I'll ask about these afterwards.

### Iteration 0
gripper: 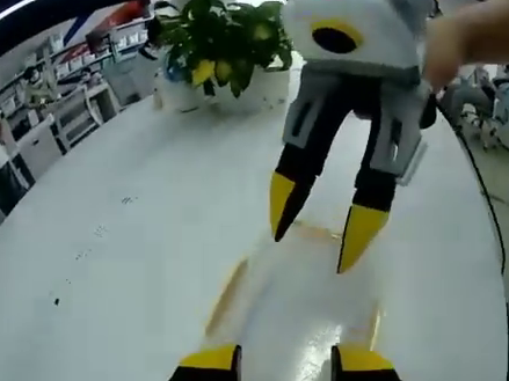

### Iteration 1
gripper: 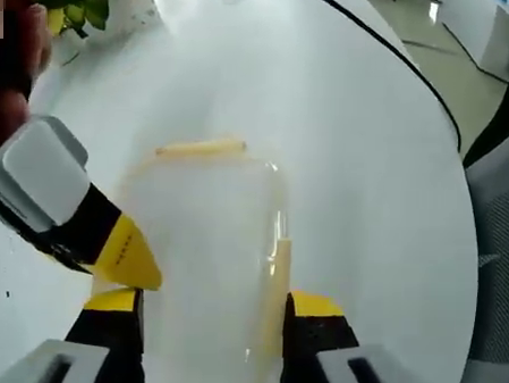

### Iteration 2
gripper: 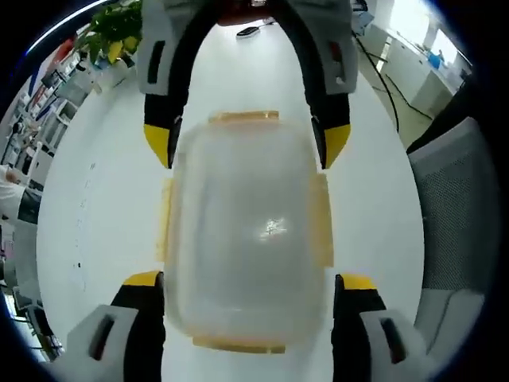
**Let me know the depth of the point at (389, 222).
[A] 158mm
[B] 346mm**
A

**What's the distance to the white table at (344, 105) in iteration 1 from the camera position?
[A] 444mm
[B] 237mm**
B

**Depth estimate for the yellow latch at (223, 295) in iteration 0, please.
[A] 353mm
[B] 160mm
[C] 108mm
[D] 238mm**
D

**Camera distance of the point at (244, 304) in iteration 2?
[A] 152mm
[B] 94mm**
A

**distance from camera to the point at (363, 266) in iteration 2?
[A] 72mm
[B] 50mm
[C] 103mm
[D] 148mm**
D

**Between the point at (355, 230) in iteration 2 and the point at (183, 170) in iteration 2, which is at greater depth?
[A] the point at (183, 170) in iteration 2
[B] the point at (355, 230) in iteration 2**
A

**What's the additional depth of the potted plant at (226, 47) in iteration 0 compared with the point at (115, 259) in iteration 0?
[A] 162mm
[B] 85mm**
A

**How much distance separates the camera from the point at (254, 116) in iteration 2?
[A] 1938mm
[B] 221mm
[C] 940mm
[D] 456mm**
B

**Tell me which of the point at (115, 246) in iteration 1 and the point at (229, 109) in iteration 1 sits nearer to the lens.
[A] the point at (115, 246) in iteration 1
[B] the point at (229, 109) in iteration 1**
A

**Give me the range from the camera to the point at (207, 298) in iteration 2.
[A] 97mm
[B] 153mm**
B

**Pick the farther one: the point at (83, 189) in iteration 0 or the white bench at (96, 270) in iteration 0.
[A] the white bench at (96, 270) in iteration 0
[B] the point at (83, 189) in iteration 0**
B

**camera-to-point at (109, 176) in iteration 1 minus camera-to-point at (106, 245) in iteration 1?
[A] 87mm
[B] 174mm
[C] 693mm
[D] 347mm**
B

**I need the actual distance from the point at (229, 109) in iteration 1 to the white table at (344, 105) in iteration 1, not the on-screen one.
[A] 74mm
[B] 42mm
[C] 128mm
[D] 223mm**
C

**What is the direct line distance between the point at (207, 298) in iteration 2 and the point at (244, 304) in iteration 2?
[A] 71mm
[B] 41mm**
B

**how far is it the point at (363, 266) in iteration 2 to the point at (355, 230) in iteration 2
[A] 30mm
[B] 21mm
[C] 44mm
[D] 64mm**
C

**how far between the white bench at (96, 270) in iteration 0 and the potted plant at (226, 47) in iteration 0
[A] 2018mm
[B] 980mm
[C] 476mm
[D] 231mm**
C

